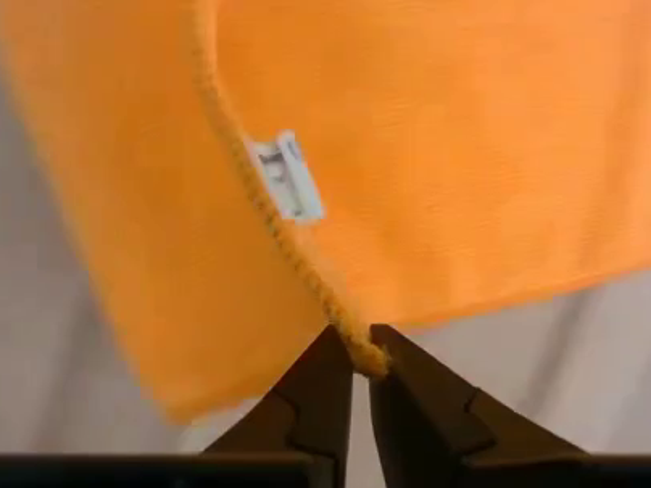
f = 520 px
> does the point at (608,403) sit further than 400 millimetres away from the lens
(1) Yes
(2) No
2
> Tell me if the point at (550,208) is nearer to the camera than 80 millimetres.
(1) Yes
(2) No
2
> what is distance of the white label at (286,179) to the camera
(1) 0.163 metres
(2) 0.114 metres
1
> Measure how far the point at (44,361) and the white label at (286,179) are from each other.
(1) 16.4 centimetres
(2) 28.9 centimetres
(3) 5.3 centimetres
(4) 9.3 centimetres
4
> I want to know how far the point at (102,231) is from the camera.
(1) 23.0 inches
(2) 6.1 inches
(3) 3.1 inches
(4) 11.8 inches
2
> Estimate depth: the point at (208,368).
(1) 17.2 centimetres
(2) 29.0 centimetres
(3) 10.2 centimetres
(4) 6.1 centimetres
1
